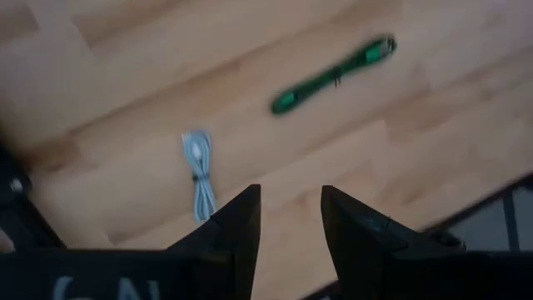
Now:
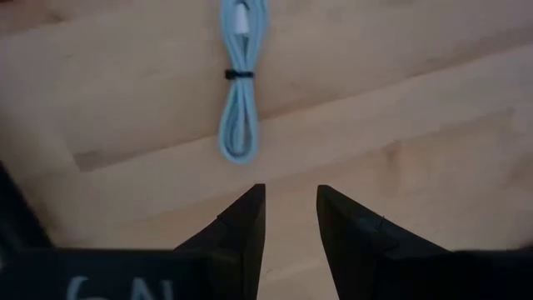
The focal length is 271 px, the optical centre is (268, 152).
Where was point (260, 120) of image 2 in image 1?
[216, 198]
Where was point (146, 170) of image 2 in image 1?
[154, 238]
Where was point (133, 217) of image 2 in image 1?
hidden
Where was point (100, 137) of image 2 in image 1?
[124, 224]
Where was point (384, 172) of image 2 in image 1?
[299, 211]
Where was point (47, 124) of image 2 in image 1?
[93, 223]
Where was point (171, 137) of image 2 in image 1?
[166, 216]
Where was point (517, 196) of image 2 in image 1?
[390, 209]
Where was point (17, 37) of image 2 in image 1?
[75, 180]
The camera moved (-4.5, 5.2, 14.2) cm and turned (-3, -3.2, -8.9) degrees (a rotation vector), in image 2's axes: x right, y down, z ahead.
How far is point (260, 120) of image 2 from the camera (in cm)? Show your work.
In image 1: (216, 198)
Lens distortion: small
With the camera's turn undone = (216, 198) rotated by (3, 3.2, 8.9) degrees = (227, 176)
Parallax in y = 176 − 120 = 56 px
Pixels from centre = 176 − 152 = 24 px
Depth = (focal length × move down − pixels from centre × move ahead) / parallax = (271 × 5.2 − 24 × 14.2) / 56 = (1409.2 − 340.8) / 56 = 1068.4 / 56 = 19.1 cm
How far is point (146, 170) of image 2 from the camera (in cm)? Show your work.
In image 1: (154, 238)
Lens distortion: small
With the camera's turn undone = (154, 238) rotated by (3, 3.2, 8.9) degrees = (162, 204)
Parallax in y = 204 − 170 = 34 px
Pixels from centre = 204 − 152 = 52 px
Depth = (focal length × move down − pixels from centre × move ahead) / parallax = (271 × 5.2 − 52 × 14.2) / 34 = (1409.2 − 738.4) / 34 = 670.8 / 34 = 19.7 cm
